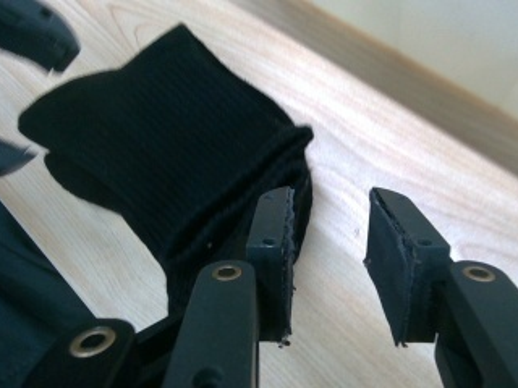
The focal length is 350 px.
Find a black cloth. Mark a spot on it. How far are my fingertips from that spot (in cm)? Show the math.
Where the fingertips would meet: pixel (328, 214), depth ~ 11.2 cm
Black cloth: pixel (170, 141), depth ~ 16.8 cm
Ahead = object depth - fingertip depth = 16.8 - 11.2 = 5.6 cm
Right of the fingertips ~ -7.1 cm
Down from the fingertips ~ -3.2 cm
Total distance = sqrt(ahead**2 + right**2 + down**2) = sqrt(5.6**2 + (-7.1)**2 + (-3.2)**2) = 9.6 cm
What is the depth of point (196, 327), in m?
0.052
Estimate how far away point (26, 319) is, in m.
0.236
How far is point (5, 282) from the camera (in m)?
0.248
